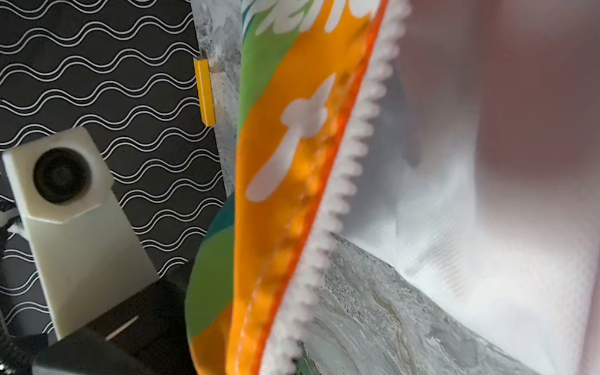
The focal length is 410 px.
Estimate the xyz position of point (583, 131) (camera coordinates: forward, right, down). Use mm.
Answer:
(119, 77, -14)

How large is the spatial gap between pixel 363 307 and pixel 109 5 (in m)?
0.573

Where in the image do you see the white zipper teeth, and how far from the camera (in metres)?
(367, 104), 0.093 metres

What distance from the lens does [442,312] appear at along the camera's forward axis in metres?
0.213

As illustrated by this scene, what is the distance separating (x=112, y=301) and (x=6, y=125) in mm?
544

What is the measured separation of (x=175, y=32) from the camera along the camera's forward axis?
0.649m

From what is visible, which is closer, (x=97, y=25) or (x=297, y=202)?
(x=297, y=202)

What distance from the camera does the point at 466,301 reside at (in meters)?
0.169

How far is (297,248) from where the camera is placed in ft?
0.303

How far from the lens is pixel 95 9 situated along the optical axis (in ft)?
1.964

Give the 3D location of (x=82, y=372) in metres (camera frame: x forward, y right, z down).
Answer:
(0.115, -0.066, 0.053)

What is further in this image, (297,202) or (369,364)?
(369,364)

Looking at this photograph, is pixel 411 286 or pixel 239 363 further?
pixel 411 286

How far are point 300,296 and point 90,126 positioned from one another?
2.057ft

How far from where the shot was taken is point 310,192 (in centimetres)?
9.5

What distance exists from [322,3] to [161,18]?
597 millimetres

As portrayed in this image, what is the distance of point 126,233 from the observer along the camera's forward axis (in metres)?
0.175

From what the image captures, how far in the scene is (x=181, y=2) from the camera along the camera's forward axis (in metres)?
0.648
